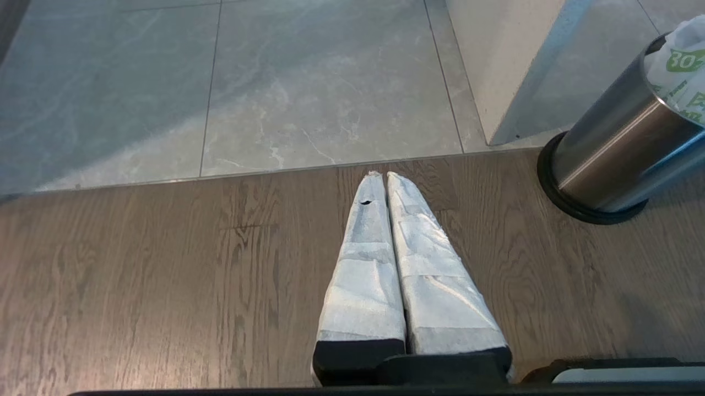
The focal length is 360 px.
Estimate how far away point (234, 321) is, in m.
0.68
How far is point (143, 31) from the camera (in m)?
1.03
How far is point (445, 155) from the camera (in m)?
0.82
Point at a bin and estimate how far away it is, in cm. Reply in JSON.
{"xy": [630, 149], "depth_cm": 57.1}
